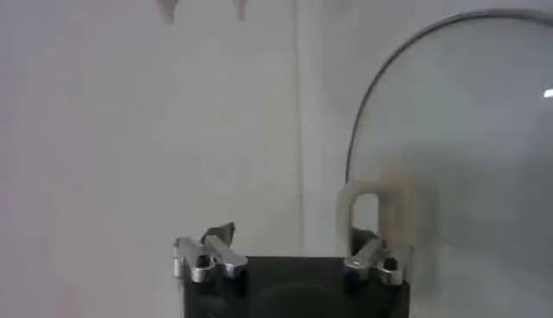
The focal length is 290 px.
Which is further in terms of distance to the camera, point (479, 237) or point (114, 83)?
point (114, 83)

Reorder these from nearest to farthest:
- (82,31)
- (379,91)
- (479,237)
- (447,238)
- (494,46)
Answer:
(494,46) < (479,237) < (447,238) < (379,91) < (82,31)

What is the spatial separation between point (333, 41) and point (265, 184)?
292 mm

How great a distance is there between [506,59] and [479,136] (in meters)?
0.04

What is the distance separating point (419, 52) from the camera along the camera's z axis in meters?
0.21

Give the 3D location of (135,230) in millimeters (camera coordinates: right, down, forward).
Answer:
(-265, 126, 531)

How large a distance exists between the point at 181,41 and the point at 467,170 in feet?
1.65

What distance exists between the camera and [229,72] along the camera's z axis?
53.4 centimetres

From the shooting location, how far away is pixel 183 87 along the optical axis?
524 millimetres

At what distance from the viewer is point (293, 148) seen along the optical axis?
0.56 m

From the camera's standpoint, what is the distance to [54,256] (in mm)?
514

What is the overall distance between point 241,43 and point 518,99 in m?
0.47

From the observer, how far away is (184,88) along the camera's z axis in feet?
1.72

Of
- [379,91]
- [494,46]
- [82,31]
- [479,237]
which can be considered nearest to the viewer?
[494,46]

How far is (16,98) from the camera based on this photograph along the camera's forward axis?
49.2cm

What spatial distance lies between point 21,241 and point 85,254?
107 millimetres

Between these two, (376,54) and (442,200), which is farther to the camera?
(376,54)

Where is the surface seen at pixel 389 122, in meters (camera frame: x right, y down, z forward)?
(0.099, -0.036, 0.252)

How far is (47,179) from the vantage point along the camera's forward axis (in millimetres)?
503

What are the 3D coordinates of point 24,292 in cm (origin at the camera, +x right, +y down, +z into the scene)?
(-45.4, 23.3, 51.1)

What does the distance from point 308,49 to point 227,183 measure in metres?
0.28

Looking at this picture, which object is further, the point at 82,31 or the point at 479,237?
the point at 82,31

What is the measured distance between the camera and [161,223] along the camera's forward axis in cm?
53.7
